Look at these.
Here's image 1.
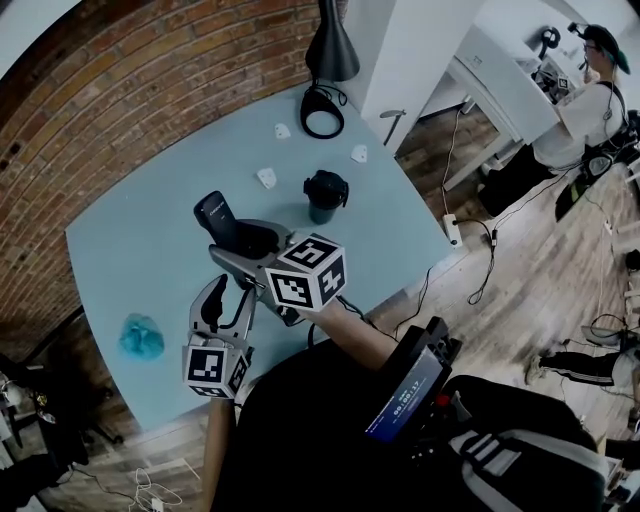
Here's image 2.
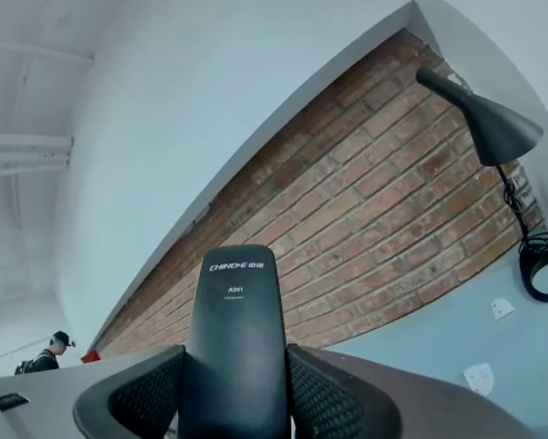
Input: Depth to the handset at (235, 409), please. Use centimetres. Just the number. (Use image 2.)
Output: 6.1
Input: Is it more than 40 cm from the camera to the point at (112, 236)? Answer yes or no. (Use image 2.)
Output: Yes.
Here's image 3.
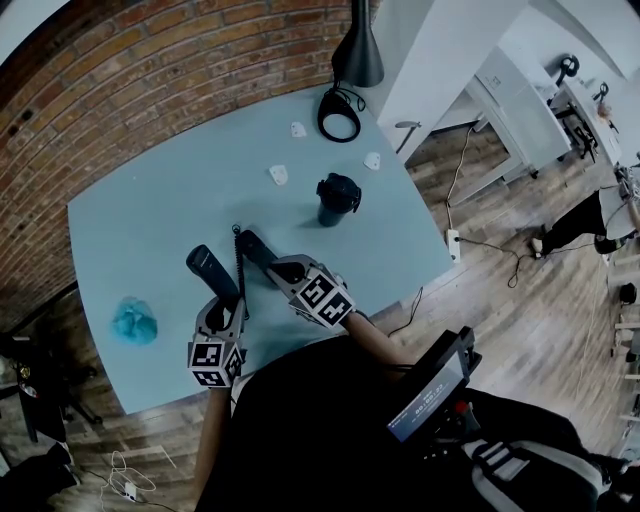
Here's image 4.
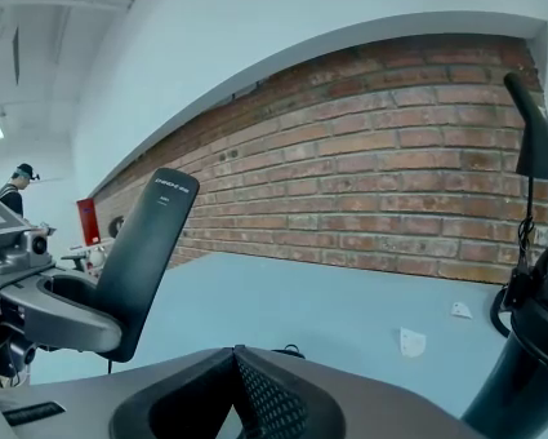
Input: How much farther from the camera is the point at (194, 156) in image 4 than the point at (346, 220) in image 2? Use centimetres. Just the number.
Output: 37.1
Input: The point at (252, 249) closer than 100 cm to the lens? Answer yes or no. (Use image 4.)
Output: Yes.
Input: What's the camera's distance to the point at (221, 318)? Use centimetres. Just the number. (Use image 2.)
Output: 8.8
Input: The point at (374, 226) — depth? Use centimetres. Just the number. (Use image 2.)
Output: 54.5
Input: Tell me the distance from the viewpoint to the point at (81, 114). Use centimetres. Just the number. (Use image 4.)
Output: 184.4
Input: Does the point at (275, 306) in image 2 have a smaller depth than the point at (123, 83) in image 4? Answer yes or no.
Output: Yes.
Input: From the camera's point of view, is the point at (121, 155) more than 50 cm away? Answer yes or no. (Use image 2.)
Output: Yes.
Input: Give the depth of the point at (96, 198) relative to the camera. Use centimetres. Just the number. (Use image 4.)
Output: 231.5
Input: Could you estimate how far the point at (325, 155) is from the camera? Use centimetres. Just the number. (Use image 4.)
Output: 62.7
